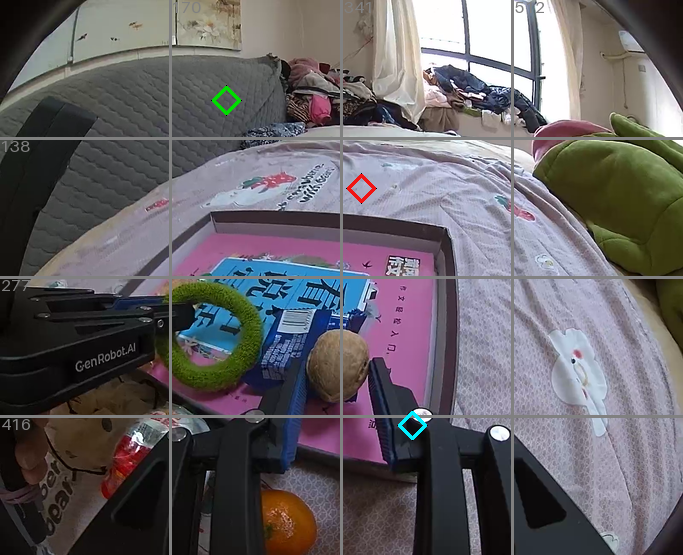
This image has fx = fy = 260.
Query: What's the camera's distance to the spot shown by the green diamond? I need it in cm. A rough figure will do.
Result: The camera is 88 cm from the spot shown by the green diamond.
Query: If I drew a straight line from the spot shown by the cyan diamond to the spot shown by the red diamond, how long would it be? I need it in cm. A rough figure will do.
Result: 40 cm or so.
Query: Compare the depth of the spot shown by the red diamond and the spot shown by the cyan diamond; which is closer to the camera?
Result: Going with the spot shown by the cyan diamond.
